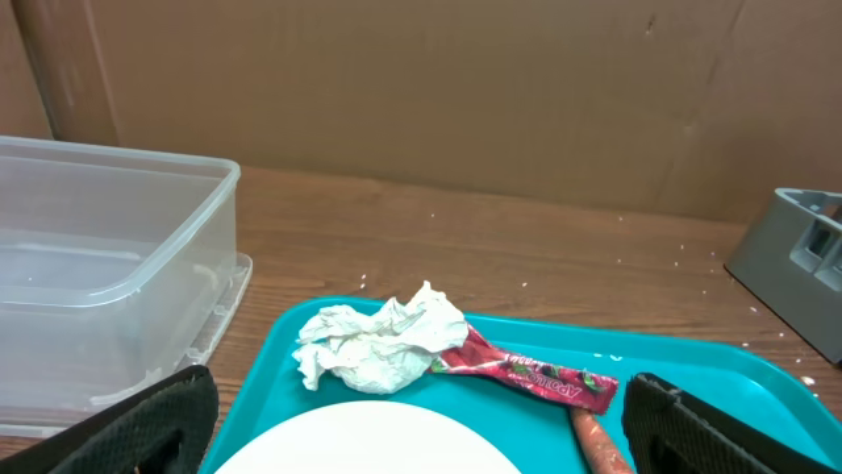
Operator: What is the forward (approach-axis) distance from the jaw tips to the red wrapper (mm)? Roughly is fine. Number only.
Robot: 140
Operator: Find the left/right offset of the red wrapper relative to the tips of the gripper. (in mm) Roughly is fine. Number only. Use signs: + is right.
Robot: +101
